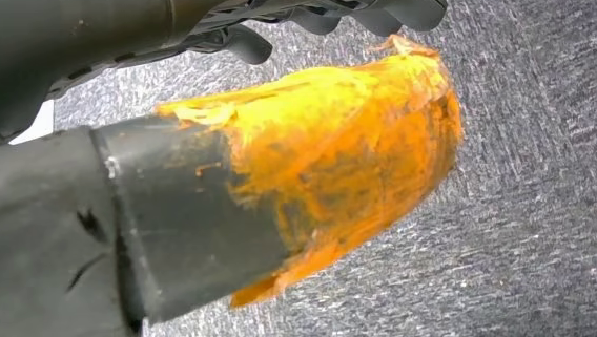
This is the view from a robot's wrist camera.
Query: How far into the scene is the spot at (209, 74), counting from the camera?
Result: 931 millimetres
Query: What's the distance from my viewpoint to the spot at (111, 86)?
Result: 1148 millimetres
Query: Estimate, in the real 3D scene, the distance from the spot at (209, 74) to the spot at (497, 154).
Result: 593 millimetres
Query: How far off is the spot at (468, 183) from whoever took this picture?
Result: 596 millimetres
Query: Does the spot at (540, 333) fall at a range of less than 200 millimetres from the camera? Yes or no?
Result: No
